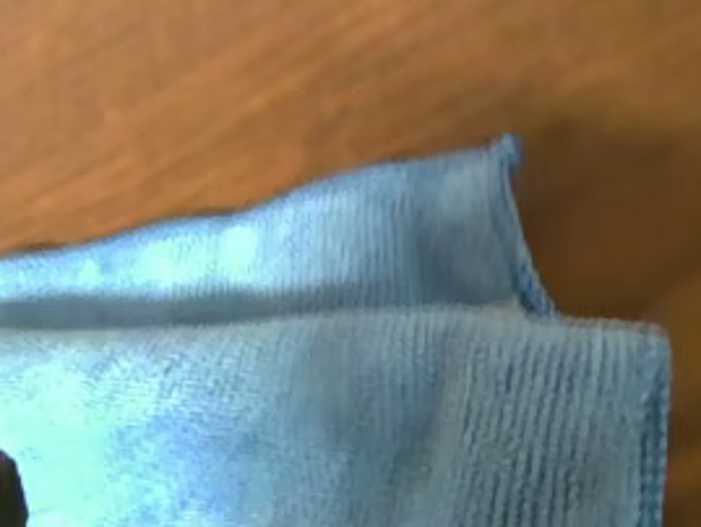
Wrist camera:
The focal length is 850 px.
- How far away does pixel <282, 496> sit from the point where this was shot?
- roughly 151 mm
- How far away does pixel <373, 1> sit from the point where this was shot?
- roughly 200 mm
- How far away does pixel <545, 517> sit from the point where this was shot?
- roughly 129 mm
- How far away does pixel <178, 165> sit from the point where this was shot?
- roughly 208 mm
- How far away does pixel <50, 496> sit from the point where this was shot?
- roughly 170 mm
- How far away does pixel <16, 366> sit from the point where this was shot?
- roughly 178 mm
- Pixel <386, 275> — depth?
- roughly 170 mm
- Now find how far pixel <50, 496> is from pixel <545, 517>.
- roughly 96 mm
